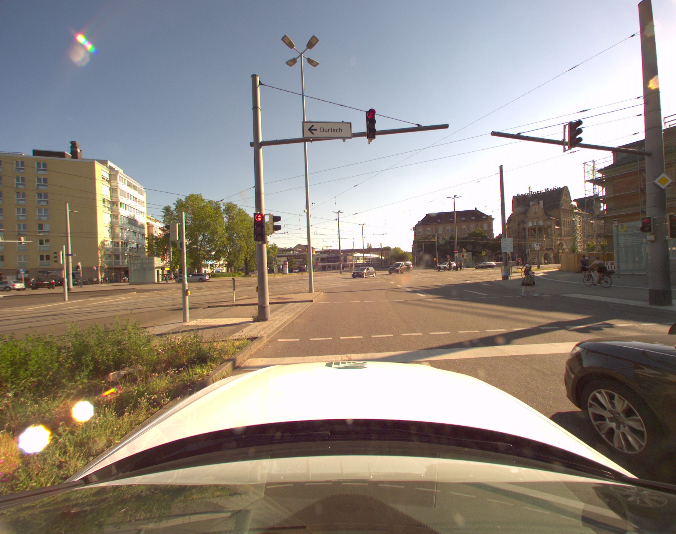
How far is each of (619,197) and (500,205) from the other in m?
15.0

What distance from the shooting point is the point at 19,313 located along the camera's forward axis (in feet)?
37.8

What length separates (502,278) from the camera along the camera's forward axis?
2426cm

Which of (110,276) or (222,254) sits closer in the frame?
(110,276)

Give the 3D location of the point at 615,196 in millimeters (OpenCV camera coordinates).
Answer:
(29061, -7219, 26934)

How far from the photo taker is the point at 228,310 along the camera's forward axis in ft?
33.2

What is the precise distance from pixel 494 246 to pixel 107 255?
312 feet

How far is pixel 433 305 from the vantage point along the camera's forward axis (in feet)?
33.1

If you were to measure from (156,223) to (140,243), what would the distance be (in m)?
20.1

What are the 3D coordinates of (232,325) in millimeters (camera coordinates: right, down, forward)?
(-3110, 1677, 7142)

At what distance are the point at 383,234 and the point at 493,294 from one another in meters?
19.9

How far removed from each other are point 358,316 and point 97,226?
6147 cm

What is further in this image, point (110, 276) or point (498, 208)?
point (110, 276)

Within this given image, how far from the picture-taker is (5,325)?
28.4ft

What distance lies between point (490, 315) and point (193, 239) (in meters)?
61.8

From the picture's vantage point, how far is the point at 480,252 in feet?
260

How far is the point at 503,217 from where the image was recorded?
2322 cm

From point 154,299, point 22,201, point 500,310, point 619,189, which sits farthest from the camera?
point 22,201

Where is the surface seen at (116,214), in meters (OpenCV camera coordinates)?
(-46.17, -10.23, 51.57)

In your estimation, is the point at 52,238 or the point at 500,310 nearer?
the point at 500,310

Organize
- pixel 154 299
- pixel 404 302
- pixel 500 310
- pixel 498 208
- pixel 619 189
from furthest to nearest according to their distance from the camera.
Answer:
pixel 619 189 → pixel 498 208 → pixel 154 299 → pixel 404 302 → pixel 500 310

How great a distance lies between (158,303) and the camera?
515 inches

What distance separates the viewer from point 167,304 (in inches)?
504
